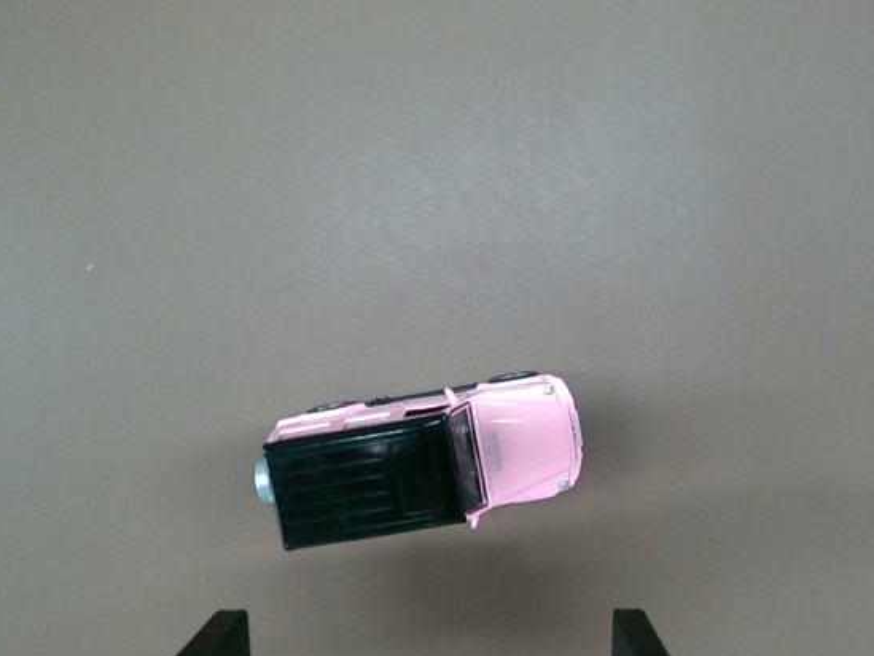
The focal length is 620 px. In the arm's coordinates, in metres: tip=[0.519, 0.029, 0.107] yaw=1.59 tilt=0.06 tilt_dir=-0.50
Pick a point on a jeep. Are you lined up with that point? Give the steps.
Jeep: at (419, 464)
Where the gripper would land: (450, 527)
Offset right in the image ≈ -0.011 m
Offset up in the image ≈ 0.025 m
Image right, in the arm's axes = (cos(yaw), sin(yaw)) = (cos(1.59), sin(1.59)) = (-0.019, 1.000)
Image up, in the arm's axes = (-sin(yaw), cos(yaw)) = (-1.000, -0.019)
Move = offset right * image right + offset up * image up = -0.011 * (-0.019, 1.000) + 0.025 * (-1.000, -0.019) = (-0.025, -0.011) m
Goal = tip + move = (0.519, 0.029) + (-0.025, -0.011) = (0.494, 0.018) m
Length of the move = sqrt((-0.025)^2 + (-0.011)^2) = 0.027 m
Lined up (within 0.02 m)? 0.027 >= 0.02, so no
